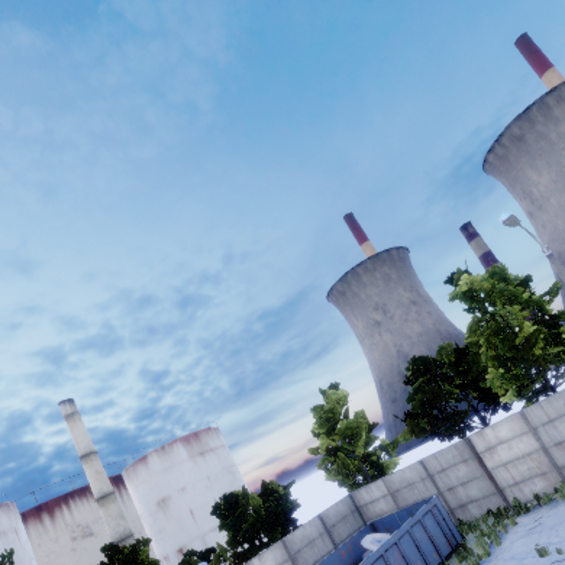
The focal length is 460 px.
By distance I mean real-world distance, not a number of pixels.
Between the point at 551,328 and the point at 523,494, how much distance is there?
7.60m

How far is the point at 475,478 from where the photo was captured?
20.2 meters

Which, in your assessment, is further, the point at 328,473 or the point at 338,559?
the point at 328,473

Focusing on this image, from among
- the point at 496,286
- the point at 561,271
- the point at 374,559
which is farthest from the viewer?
the point at 496,286

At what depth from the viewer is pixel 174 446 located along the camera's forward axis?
54.2 m

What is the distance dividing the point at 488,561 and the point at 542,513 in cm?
349

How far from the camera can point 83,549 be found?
73192 millimetres

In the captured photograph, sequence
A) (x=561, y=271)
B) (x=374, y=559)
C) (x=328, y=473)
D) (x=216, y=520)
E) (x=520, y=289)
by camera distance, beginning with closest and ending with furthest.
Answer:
(x=374, y=559), (x=561, y=271), (x=520, y=289), (x=328, y=473), (x=216, y=520)

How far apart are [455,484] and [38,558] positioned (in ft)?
252

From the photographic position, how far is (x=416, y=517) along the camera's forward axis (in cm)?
1724

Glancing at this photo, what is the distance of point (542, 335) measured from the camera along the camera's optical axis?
18.6 metres

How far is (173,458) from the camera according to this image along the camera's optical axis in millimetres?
53504

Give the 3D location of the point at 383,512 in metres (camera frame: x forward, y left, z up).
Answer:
(23.87, -5.67, -12.94)

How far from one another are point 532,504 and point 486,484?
2.54 m

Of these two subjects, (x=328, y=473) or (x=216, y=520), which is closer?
(x=328, y=473)

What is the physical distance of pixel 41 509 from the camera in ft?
245

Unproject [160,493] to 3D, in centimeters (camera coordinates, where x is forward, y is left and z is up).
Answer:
(5211, 1409, -2480)

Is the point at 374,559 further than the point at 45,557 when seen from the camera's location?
No

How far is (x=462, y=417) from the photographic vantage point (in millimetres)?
27387

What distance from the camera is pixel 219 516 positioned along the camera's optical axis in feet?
79.9

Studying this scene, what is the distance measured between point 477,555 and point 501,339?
890 cm

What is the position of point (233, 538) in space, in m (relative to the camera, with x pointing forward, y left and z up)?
(22.77, 2.51, -13.48)

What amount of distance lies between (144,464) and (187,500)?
22.5ft
